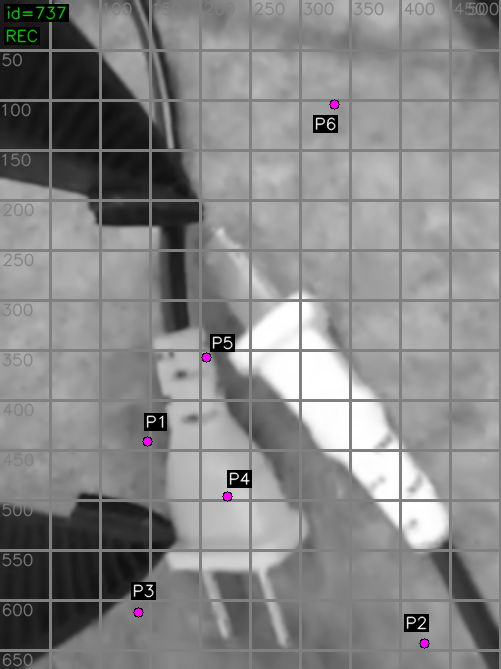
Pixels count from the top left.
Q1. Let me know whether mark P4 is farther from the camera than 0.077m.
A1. yes

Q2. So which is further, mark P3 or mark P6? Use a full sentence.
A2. Comparing mark P6 and mark P3, the more distant object is mark P3.

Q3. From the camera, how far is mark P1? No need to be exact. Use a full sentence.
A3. From the lens, mark P1 is about 0.13m away.

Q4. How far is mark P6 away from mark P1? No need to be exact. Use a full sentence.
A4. The distance separating mark P6 and mark P1 is roughly 0.07m.

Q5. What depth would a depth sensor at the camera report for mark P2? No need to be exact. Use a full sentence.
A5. Mark P2 sits 0.10m from the camera.

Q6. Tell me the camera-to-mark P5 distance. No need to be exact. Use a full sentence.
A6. The camera sees mark P5 at a depth of 0.11m.

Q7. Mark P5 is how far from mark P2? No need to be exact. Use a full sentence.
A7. The straight-line distance between mark P2 and mark P5 is 0.05m.

